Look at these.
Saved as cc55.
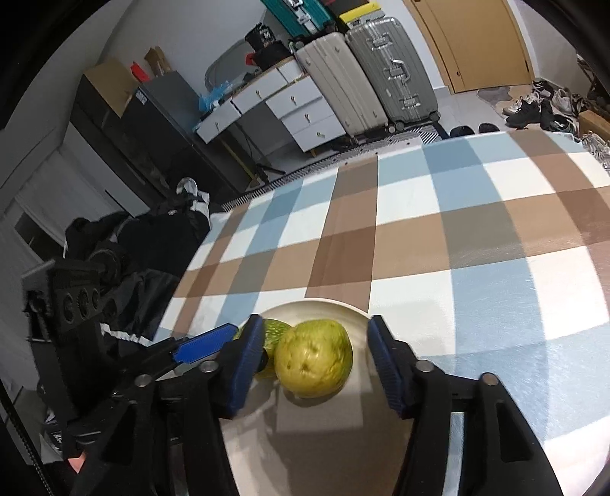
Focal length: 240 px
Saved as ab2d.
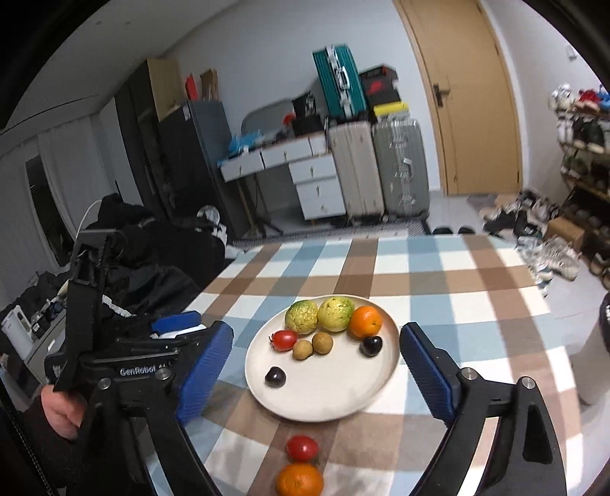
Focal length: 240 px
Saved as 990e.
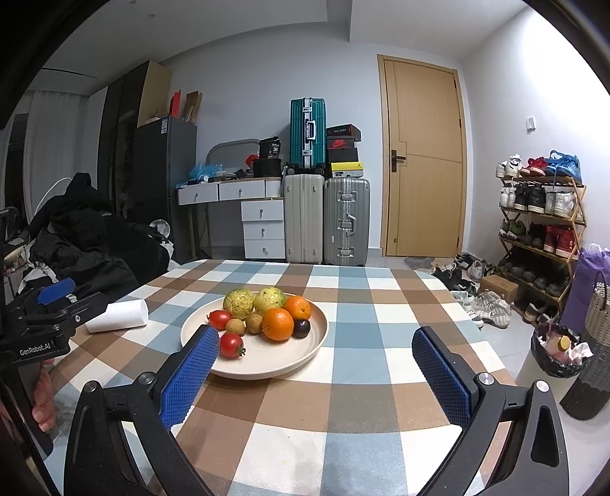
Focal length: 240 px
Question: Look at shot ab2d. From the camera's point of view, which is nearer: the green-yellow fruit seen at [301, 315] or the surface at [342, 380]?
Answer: The surface at [342, 380]

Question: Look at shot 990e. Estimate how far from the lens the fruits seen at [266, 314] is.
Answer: 11.2 in

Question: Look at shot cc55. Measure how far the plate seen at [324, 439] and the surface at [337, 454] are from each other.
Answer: 0.6 in

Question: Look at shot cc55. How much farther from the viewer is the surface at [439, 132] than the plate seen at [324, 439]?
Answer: 35.2 in

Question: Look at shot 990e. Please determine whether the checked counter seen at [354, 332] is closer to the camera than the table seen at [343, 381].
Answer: No

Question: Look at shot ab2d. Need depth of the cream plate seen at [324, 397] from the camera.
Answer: 9.1 in

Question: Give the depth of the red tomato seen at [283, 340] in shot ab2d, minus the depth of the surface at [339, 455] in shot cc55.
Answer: 7.2 in

